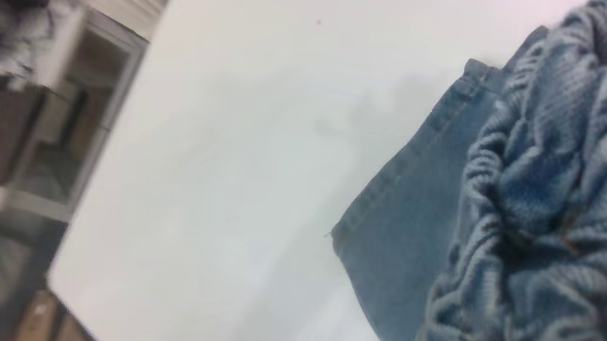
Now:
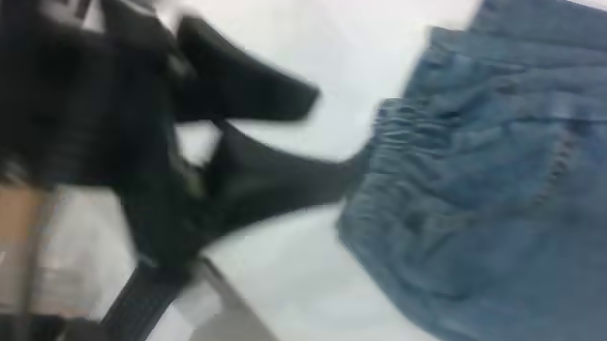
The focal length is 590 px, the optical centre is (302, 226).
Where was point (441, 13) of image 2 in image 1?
[402, 130]
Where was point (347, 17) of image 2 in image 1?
[317, 149]
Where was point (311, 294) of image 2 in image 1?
out of view
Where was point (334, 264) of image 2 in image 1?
out of view
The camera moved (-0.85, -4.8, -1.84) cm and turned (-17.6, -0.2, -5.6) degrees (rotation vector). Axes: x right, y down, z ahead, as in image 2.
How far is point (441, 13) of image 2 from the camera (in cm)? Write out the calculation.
Same point in image 1: (402, 130)
Lens distortion: small
Corrected for the turn = (402, 130) rotated by (17.6, 0.2, 5.6) degrees = (434, -60)
Parallax in y = -60 - 13 = -73 px
Pixels from centre = -60 - 226 = -286 px
Depth = (focal length * move down - pixels from centre * move ahead) / parallax = (590 * (-4.8) - (-286) * (-1.84)) / (-73) = (-2832 - 526.24) / (-73) = -3358.24 / (-73) = 46.0 cm
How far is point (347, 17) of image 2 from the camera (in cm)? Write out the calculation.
Same point in image 1: (317, 149)
Lens distortion: small
Corrected for the turn = (317, 149) rotated by (17.6, 0.2, 5.6) degrees = (338, -47)
Parallax in y = -47 - 17 = -64 px
Pixels from centre = -47 - 226 = -273 px
Depth = (focal length * move down - pixels from centre * move ahead) / parallax = (590 * (-4.8) - (-273) * (-1.84)) / (-64) = (-2832 - 502.32) / (-64) = -3334.32 / (-64) = 52.1 cm
